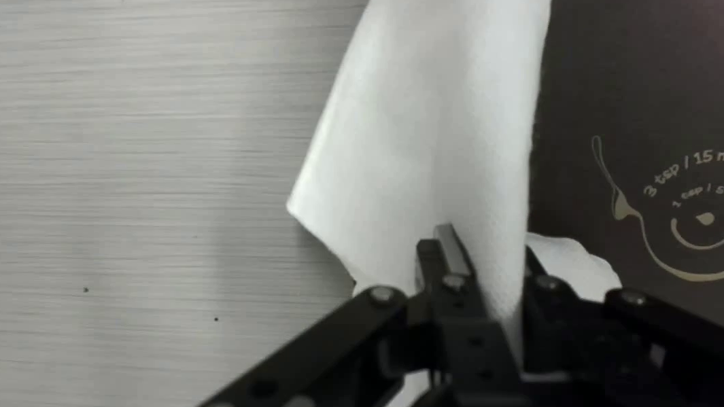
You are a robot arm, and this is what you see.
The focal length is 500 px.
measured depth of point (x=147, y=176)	27.9 centimetres
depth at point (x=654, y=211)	23.3 centimetres
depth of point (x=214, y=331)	29.2 centimetres
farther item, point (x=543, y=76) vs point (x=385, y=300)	point (x=543, y=76)
